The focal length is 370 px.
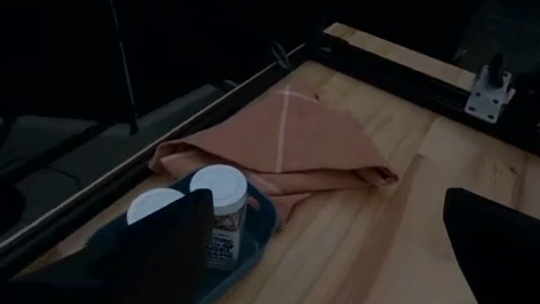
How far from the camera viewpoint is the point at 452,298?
1.181 feet

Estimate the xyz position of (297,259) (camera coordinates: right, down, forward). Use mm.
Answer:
(29, 111, 383)

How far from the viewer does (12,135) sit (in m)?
1.70

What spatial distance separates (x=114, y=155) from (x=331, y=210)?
56.33 inches

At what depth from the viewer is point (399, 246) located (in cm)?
40.2

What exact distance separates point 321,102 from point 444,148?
0.20 meters

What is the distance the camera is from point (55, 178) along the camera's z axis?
1.54 meters

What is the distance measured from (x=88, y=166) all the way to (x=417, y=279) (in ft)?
5.00

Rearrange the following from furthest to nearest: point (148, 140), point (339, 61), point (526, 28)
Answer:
1. point (526, 28)
2. point (148, 140)
3. point (339, 61)

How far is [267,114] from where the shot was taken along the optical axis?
0.52 meters

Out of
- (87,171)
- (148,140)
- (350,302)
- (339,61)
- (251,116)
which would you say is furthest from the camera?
(148,140)

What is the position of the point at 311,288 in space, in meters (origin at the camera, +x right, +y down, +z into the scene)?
(0.041, 0.132, 0.361)

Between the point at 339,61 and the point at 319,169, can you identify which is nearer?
the point at 319,169

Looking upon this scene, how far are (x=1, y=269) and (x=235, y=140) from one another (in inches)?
10.22

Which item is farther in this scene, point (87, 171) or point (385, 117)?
point (87, 171)

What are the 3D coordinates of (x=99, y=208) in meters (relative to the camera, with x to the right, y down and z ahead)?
(-0.179, 0.059, 0.406)

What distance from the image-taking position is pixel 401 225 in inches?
16.66

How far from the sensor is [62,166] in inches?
62.68

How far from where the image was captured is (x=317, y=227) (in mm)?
413

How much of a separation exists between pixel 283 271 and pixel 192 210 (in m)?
0.30

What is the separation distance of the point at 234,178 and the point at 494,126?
45.9 centimetres

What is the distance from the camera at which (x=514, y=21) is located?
300.4cm

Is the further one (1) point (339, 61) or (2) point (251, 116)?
(1) point (339, 61)
